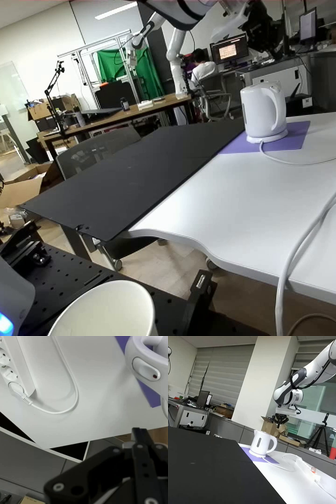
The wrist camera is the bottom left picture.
[INFO] length estimate for the oval switch @ column 144, row 368: 39 mm
[INFO] grip width for the oval switch @ column 144, row 368: 15 mm
[INFO] the loop handle @ column 131, row 353 range from camera: 213 mm
